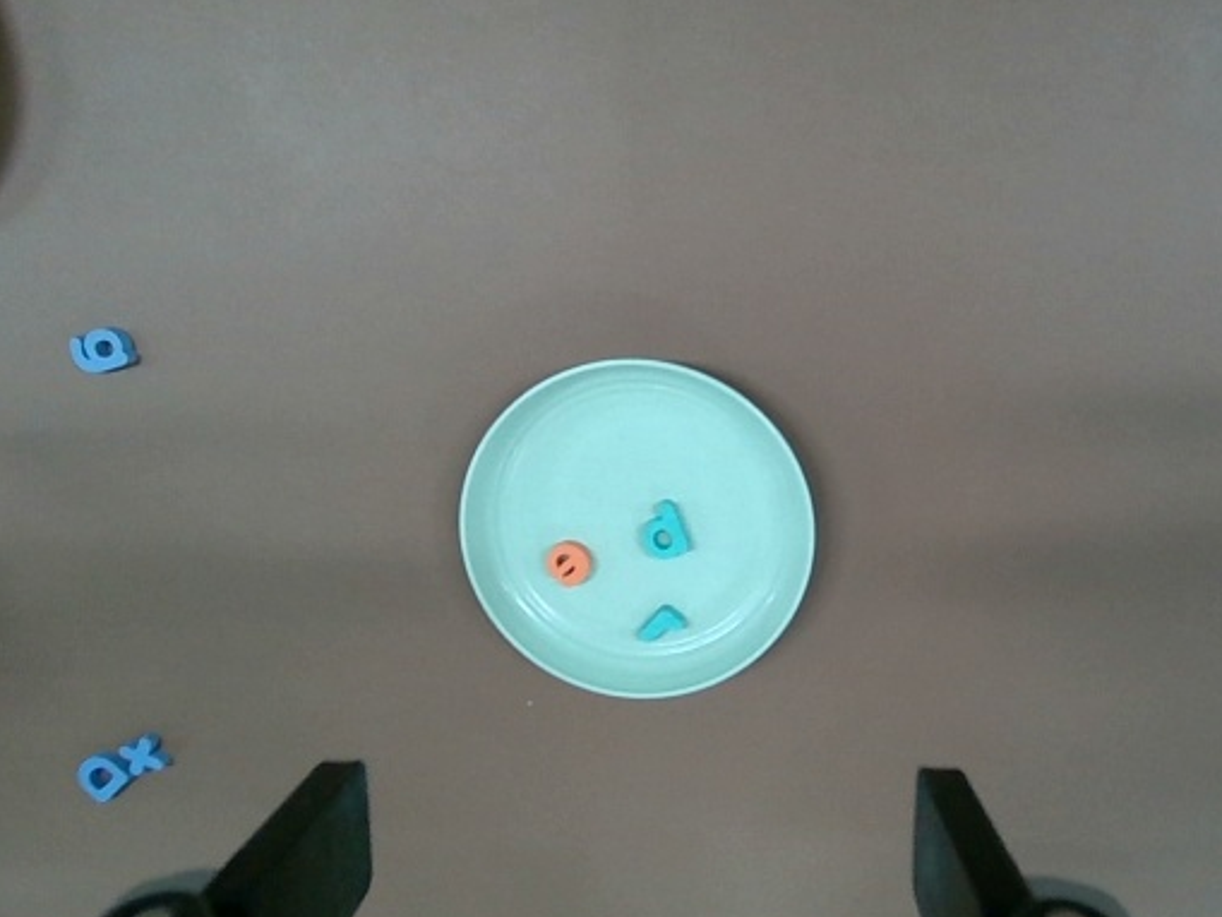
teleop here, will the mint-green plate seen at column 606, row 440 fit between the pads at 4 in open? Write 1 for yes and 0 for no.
0
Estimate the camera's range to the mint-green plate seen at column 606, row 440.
20.7 in
